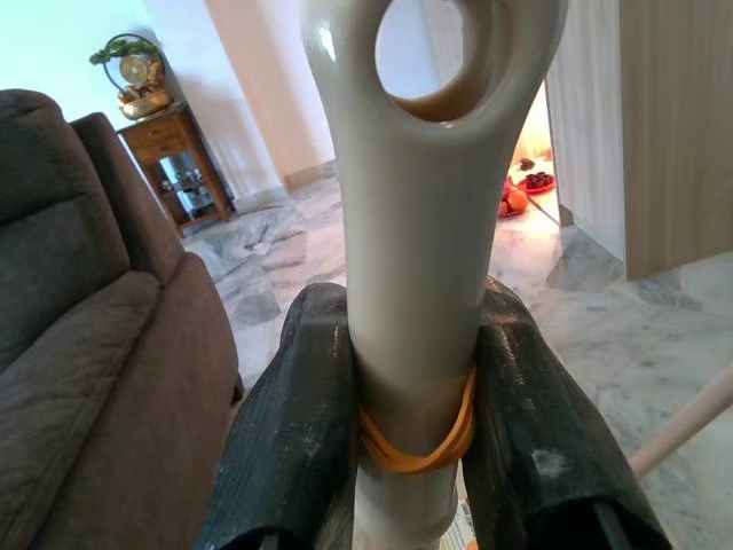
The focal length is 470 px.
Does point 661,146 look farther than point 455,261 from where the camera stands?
Yes

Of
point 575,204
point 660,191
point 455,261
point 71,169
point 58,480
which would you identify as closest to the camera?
point 455,261

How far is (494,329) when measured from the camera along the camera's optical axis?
0.240ft

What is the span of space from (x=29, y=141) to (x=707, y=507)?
1.40 metres

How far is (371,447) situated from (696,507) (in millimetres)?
1005

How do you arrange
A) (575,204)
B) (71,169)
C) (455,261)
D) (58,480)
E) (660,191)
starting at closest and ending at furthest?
(455,261) < (58,480) < (71,169) < (660,191) < (575,204)

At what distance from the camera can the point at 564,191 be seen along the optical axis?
1.57 m

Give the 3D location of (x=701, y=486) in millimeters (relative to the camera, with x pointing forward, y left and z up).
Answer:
(835, -588, -382)

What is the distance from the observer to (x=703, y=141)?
111.4cm

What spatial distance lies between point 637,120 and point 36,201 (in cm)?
129.9

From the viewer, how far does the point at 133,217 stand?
1.04m

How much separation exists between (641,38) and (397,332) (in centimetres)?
119.9

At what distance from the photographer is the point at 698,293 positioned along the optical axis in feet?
3.91

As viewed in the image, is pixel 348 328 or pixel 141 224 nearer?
pixel 348 328

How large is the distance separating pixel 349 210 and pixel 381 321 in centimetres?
1.7

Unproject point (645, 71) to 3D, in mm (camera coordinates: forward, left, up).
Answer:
(1026, -600, 443)

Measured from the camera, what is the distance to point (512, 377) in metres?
0.06

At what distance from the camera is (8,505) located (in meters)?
0.53

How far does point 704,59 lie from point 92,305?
4.514ft

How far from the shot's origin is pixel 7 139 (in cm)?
87.0

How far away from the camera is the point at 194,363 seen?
3.345 feet

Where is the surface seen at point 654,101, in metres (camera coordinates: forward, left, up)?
(1.059, -0.641, 0.390)

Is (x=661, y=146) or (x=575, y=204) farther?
(x=575, y=204)
